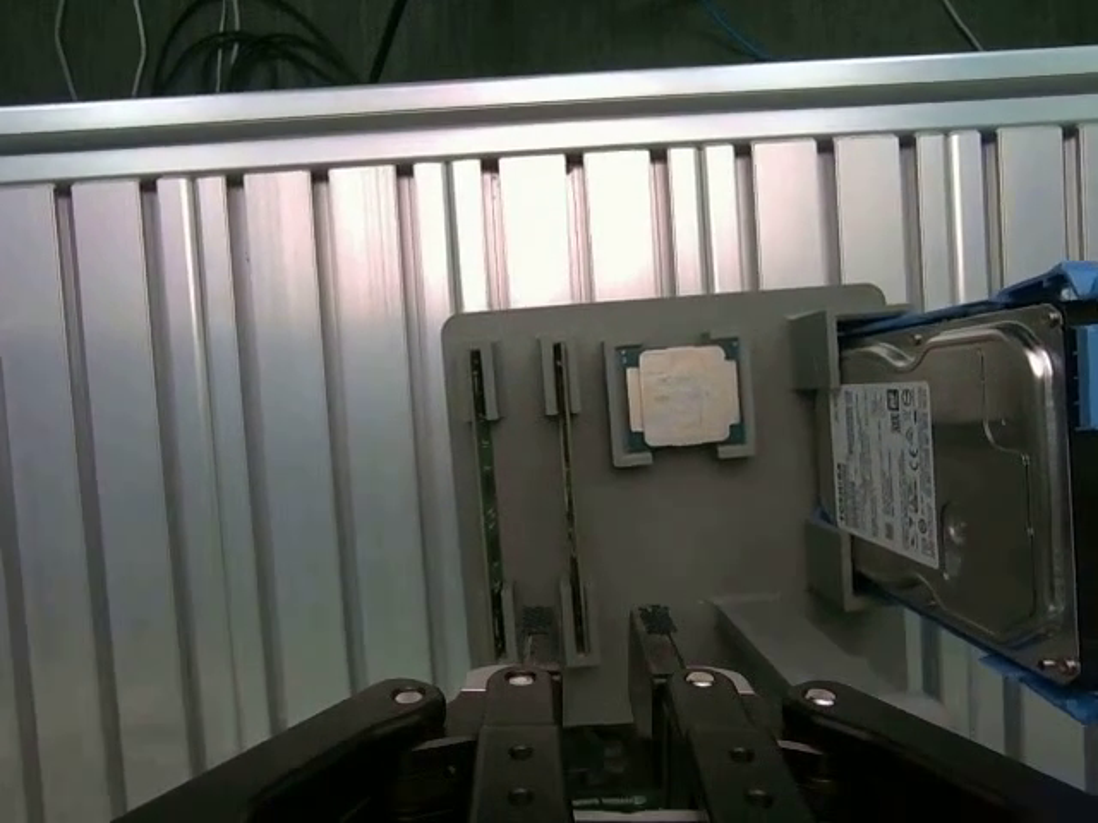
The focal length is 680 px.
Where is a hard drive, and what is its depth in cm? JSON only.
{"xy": [963, 436], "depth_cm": 20.1}
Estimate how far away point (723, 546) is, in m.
0.31
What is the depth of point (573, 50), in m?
1.12
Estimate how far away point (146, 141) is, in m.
0.31
